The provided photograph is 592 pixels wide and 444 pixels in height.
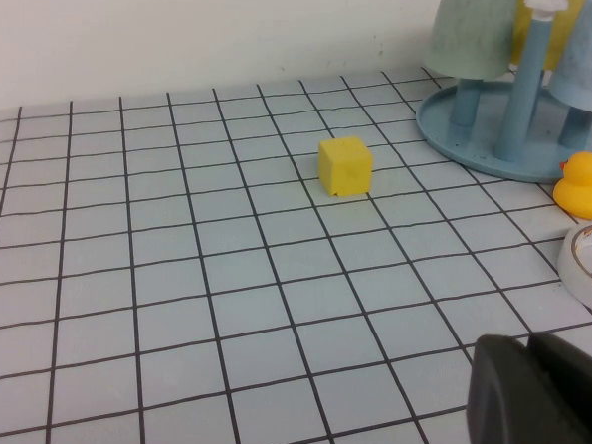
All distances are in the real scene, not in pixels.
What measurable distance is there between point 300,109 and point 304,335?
311mm

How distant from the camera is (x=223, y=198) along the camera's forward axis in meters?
0.491

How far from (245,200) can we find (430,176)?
0.534 ft

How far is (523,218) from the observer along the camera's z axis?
47.9cm

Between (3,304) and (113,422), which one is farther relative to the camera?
(3,304)

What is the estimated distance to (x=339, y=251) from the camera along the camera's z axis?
0.441 metres

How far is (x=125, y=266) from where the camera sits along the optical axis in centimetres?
42.2

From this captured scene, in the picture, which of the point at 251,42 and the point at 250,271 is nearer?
the point at 250,271

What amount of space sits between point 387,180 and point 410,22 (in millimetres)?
251

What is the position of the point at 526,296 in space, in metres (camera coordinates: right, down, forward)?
(0.154, 0.050, 0.409)

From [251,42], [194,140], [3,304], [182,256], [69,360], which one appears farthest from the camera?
[251,42]

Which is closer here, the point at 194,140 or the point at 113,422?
the point at 113,422

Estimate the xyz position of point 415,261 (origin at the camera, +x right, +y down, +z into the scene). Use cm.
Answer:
(8.6, 2.8, 43.4)

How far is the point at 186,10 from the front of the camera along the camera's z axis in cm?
59.3

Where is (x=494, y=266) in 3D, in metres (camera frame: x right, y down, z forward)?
(0.141, 0.031, 0.433)

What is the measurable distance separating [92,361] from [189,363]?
2.24 inches

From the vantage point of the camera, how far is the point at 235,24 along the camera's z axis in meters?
0.617

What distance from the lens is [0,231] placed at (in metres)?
0.450

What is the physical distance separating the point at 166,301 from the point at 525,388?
328 millimetres

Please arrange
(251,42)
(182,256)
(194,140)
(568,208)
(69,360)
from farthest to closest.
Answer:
1. (251,42)
2. (194,140)
3. (568,208)
4. (182,256)
5. (69,360)

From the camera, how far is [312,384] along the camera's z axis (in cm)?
34.6

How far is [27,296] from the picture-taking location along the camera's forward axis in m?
0.397
